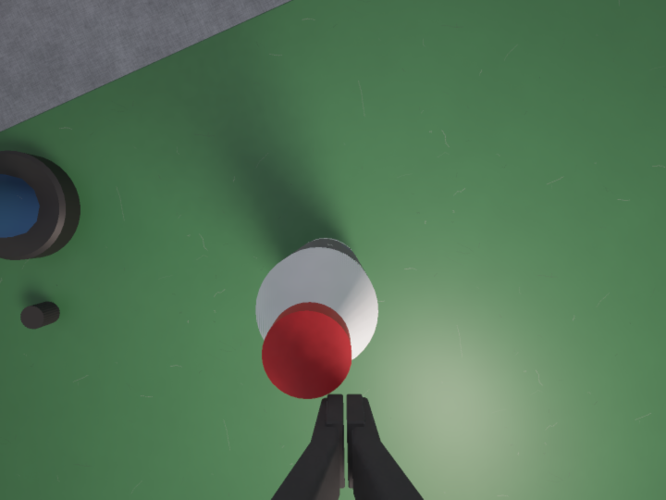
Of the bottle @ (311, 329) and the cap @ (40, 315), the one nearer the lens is the bottle.
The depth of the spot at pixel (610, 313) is 31.4 cm.
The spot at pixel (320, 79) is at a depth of 30.1 cm.
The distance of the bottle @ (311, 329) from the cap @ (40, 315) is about 30.3 cm.
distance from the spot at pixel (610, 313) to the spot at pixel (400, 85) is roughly 26.9 cm
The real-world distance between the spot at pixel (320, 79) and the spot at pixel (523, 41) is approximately 17.1 cm.
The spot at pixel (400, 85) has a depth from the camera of 30.1 cm.
